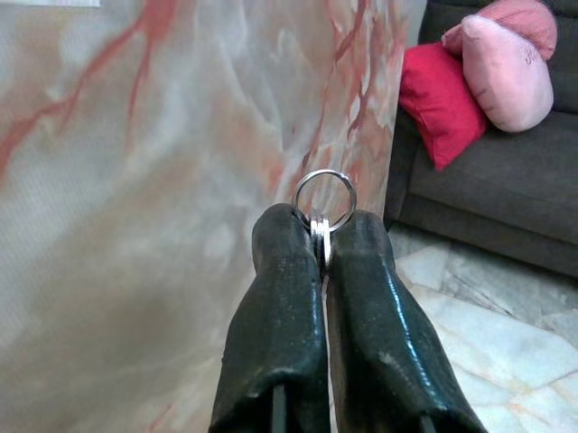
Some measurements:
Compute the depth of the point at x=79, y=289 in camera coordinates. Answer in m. 0.123 m
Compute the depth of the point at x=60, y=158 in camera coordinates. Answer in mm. 108 mm
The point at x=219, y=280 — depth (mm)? 200 mm
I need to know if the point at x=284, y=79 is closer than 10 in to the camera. yes
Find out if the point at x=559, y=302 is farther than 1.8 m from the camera no
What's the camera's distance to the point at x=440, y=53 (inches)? 41.4 in
